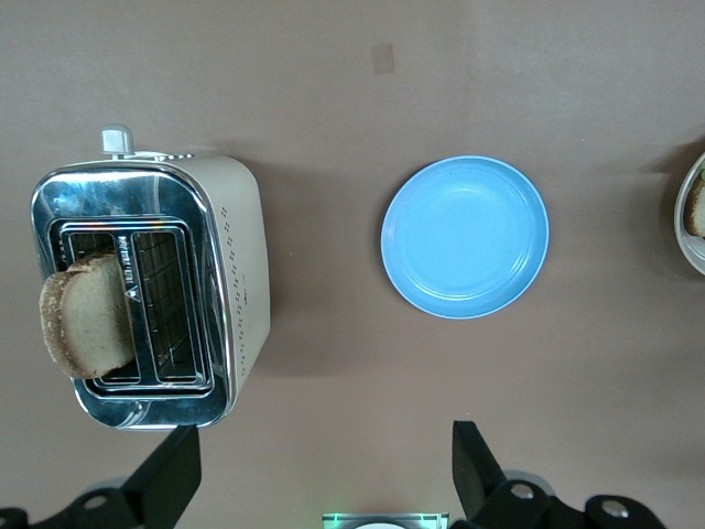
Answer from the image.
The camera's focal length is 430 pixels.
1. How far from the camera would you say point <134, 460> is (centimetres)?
63.2 centimetres
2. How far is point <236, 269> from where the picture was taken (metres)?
0.398 metres
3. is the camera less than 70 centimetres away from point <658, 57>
Yes
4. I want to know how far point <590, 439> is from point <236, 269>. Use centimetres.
55.7 centimetres
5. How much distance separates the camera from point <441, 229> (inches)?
20.5 inches
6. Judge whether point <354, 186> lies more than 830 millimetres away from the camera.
No
